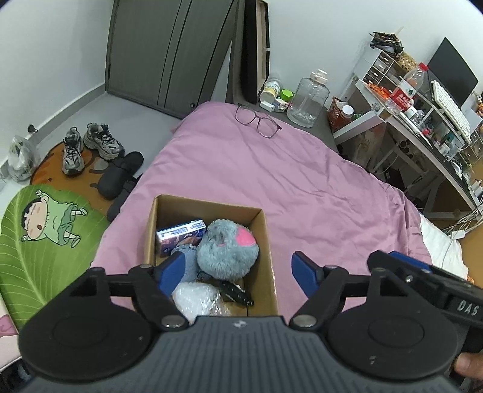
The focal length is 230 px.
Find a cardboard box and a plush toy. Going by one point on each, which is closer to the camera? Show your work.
Cardboard box: at (170, 210), depth ~ 30.4 cm
Plush toy: at (227, 253), depth ~ 27.5 cm
Compare the depths: 27.5 < 30.4
Closer: plush toy
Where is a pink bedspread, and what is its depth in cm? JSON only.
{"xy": [326, 209], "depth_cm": 51.0}
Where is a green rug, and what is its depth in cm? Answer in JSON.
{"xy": [52, 231], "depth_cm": 64.1}
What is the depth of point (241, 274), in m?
0.29
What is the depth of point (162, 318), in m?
0.06
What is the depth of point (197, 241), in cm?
32.5
